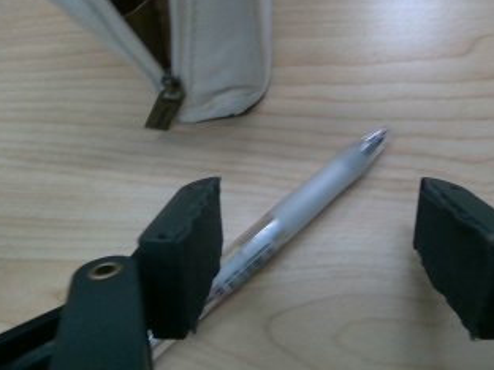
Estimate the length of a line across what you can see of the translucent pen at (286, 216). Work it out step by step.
Real span ≈ 1.1 cm
Edges: (276, 205), (298, 230)
Apparent span = √((298 − 276)² + (230 − 205)²) = 33 px
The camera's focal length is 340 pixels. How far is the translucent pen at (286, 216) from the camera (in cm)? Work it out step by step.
Distance from the camera = focal length × real span ÷ apparent span = 340 × 1.1 ÷ 33 = 11.3 cm
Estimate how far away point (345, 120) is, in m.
0.139
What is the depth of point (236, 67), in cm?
12.5
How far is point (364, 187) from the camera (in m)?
0.123
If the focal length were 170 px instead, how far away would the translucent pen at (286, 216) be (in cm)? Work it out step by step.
Distance from the camera = focal length × real span ÷ apparent span = 170 × 1.1 ÷ 33 = 5.7 cm
